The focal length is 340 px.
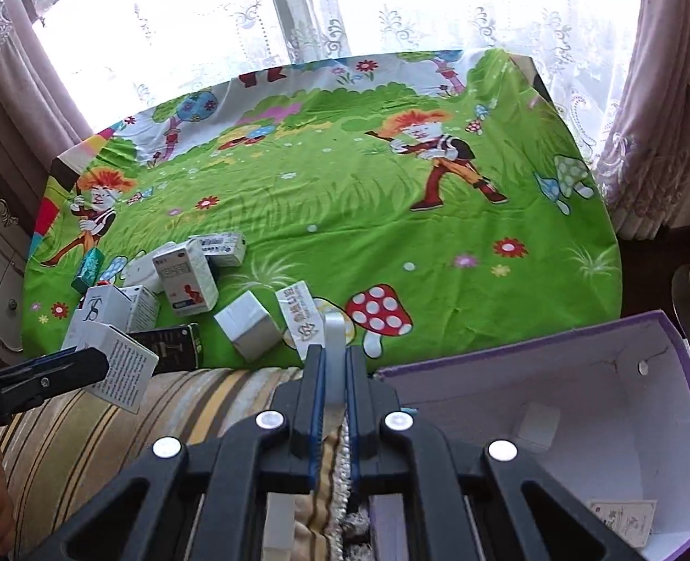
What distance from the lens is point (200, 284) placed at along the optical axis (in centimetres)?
30.6

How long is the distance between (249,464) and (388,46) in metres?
0.79

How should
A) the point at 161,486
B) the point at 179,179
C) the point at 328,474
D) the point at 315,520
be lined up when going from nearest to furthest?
the point at 161,486 → the point at 315,520 → the point at 328,474 → the point at 179,179

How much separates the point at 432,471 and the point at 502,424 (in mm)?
303

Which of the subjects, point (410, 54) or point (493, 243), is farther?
point (410, 54)

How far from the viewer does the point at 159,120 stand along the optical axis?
0.64m

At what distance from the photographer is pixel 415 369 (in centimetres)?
25.8

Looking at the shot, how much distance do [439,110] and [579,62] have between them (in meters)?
0.53

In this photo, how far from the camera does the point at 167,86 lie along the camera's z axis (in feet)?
2.22

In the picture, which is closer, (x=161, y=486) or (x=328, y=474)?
(x=161, y=486)

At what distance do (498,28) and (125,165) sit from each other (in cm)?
89.1

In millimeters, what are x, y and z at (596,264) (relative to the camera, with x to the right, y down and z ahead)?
(262, -14, 282)

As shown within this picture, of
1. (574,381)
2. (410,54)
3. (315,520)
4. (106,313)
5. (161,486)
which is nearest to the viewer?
(161,486)

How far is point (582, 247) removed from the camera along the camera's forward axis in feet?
0.96

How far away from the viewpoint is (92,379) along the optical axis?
133 mm

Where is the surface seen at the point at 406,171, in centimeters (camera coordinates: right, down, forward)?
(8.0, -14.0, 41.7)

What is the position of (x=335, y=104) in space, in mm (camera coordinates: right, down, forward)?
(-17, -330, 575)

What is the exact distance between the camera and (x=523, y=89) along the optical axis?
36.0 cm

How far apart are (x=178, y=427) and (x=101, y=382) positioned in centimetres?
7.1

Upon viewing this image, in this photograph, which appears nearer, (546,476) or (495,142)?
(546,476)

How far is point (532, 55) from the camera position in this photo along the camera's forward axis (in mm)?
603

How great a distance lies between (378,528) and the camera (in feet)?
0.62

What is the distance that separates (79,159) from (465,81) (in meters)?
0.77
